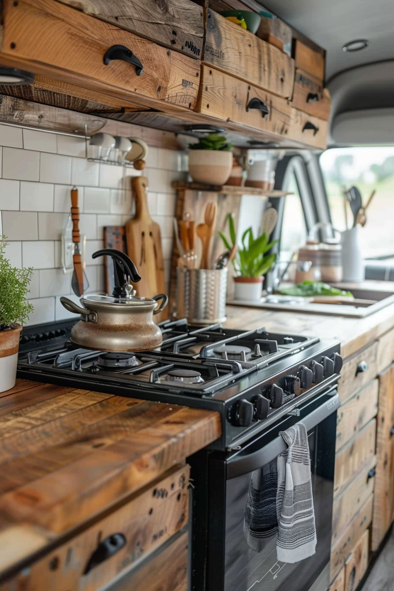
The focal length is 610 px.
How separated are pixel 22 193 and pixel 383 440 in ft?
6.33

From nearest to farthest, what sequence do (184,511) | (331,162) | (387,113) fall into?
(184,511) → (387,113) → (331,162)

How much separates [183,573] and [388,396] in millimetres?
1790

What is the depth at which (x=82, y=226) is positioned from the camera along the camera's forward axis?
83.5 inches

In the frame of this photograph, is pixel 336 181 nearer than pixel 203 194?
No

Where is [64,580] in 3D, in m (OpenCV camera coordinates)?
(-0.20, 0.43, 0.92)

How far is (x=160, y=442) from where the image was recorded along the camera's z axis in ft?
3.71

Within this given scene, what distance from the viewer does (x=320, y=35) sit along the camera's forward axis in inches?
113

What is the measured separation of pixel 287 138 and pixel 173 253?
675mm

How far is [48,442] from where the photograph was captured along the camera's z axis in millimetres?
1131

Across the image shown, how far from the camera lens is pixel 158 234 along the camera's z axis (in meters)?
2.46

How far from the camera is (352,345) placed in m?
2.19

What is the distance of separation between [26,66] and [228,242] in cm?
190

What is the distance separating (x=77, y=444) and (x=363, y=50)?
2.81m

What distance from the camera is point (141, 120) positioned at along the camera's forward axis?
218 cm

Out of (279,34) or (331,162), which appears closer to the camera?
(279,34)

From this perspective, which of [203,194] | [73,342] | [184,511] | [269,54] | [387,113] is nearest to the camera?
[184,511]

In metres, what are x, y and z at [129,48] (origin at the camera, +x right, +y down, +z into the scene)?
(-0.16, -0.60, 1.49)

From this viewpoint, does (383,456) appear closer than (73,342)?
No

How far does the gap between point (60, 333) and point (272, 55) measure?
1.26 metres

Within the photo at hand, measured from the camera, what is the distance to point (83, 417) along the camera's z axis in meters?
1.27

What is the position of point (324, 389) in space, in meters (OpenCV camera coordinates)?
(0.40, 0.30, 1.94)

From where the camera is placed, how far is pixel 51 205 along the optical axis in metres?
1.97
